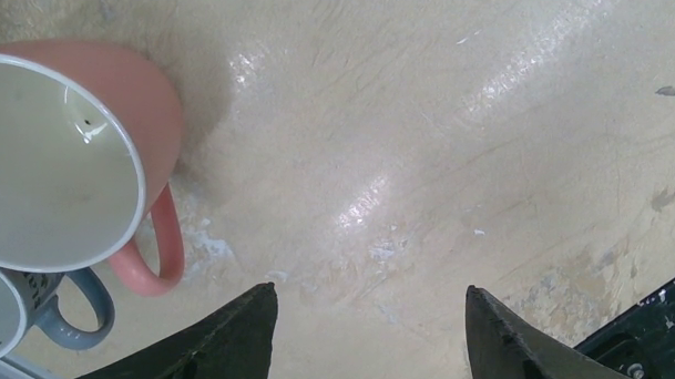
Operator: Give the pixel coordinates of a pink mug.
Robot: [41, 153]
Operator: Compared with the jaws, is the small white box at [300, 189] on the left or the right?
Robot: no small white box in this image
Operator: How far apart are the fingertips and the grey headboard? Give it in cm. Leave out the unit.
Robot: grey headboard not found
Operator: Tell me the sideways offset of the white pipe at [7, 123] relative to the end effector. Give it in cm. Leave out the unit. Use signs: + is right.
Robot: not visible
